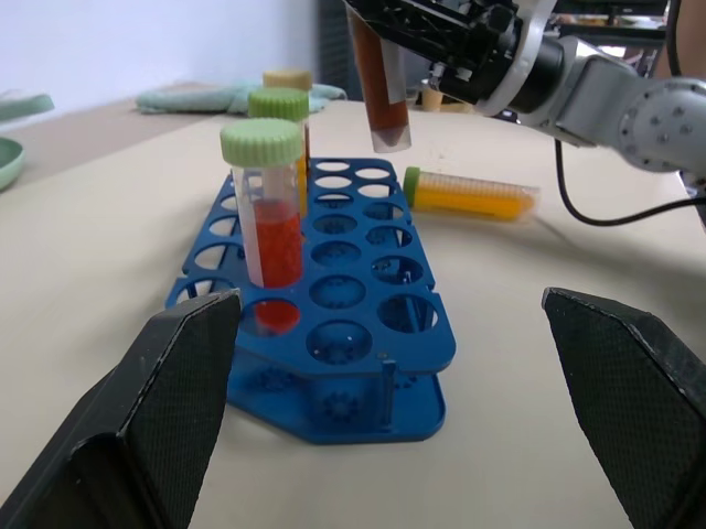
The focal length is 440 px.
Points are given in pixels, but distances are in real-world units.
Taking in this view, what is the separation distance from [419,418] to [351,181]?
18.6 cm

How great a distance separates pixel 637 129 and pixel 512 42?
0.094m

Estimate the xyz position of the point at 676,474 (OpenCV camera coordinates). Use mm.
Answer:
(46, 30, 61)

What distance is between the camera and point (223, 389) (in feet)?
0.289

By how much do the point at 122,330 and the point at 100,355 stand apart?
0.021m

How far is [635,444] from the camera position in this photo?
7.0 centimetres

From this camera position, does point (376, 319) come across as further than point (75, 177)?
No

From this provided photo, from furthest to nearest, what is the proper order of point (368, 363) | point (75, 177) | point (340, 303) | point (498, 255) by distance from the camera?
point (75, 177) > point (498, 255) > point (340, 303) > point (368, 363)

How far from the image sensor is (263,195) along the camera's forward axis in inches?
7.32

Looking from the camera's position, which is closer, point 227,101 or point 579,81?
point 579,81

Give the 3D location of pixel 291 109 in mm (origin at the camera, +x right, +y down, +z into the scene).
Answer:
(-32, -84, 232)

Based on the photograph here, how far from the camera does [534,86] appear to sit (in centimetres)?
27.2

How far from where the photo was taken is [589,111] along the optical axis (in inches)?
10.86

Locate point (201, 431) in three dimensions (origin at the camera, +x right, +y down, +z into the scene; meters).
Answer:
(-0.027, 0.029, 0.077)

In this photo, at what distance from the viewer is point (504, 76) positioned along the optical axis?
0.859 ft

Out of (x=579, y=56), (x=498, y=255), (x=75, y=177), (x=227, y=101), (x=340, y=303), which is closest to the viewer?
(x=340, y=303)

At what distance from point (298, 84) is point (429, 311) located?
7.07 inches

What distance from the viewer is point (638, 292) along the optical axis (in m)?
0.286

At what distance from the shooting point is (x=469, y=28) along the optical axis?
0.804 feet

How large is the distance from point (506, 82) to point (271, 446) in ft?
0.787

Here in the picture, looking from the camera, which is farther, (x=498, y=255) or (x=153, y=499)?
(x=498, y=255)

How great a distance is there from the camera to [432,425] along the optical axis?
0.621ft

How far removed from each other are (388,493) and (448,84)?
9.16 inches
